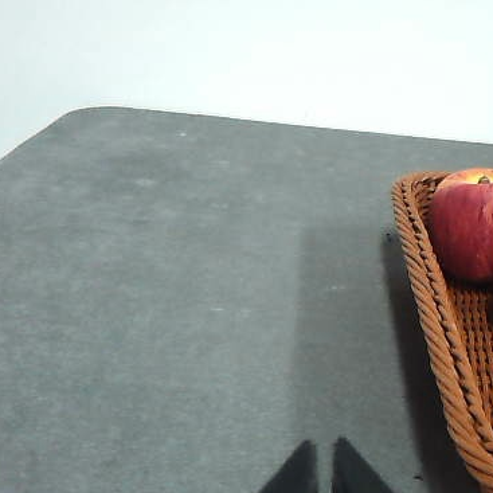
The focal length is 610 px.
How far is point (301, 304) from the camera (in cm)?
38.2
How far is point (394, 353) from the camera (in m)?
0.346
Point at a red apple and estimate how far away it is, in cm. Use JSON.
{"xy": [484, 210], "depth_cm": 36.1}
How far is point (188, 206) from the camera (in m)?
0.490
